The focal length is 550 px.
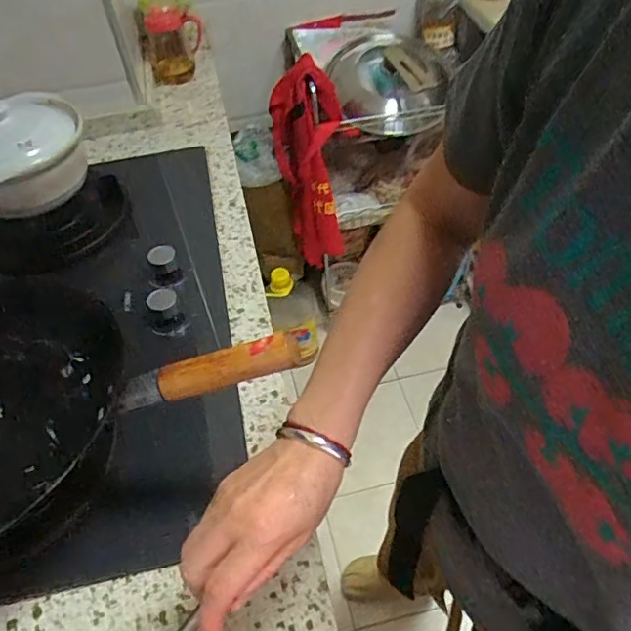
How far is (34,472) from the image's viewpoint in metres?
0.54

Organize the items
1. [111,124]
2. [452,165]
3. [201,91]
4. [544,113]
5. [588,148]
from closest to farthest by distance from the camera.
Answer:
[588,148]
[544,113]
[452,165]
[111,124]
[201,91]

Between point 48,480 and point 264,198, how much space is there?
926mm

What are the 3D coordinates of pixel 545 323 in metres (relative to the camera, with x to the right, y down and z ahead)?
(0.115, 0.004, 0.274)

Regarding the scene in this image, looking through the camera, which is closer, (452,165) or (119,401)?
(452,165)

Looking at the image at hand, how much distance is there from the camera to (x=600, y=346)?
0.25 meters

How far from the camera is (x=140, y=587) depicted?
0.54 m

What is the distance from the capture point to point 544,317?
0.27 m

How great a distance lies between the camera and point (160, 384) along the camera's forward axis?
0.47 m

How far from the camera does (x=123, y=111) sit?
106.5 cm

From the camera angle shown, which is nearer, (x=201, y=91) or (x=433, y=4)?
(x=201, y=91)

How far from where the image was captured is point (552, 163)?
267mm

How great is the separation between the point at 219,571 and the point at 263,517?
0.138 feet

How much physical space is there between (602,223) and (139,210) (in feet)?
2.55

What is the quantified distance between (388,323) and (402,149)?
1179 millimetres

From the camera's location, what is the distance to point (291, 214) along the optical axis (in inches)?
54.48

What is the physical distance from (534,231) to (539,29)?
0.10m

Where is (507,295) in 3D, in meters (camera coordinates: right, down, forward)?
(0.102, -0.011, 0.292)

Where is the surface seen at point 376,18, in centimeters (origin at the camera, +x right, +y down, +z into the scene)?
(15.0, -73.2, 135.1)

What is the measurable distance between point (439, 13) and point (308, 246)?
0.66 meters

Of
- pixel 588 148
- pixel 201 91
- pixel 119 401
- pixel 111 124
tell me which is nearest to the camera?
pixel 588 148

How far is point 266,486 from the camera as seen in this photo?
1.209 feet

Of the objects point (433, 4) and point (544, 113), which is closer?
point (544, 113)
